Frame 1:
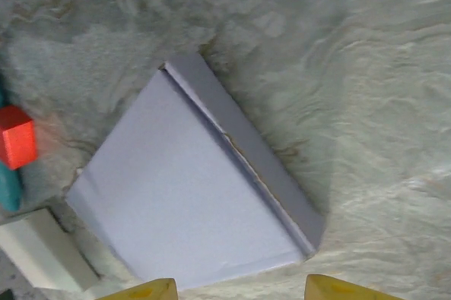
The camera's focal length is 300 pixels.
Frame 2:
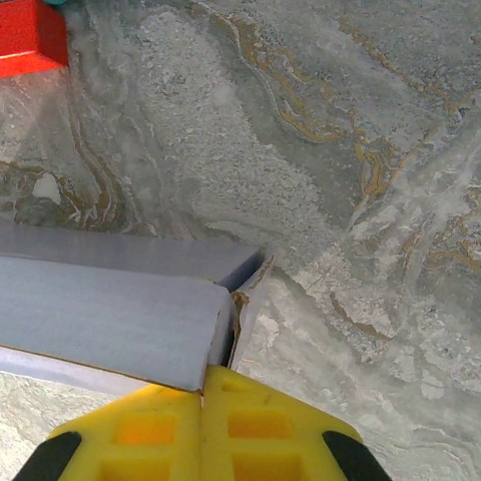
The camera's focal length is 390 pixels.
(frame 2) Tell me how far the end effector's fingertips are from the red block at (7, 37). 8.7 inches
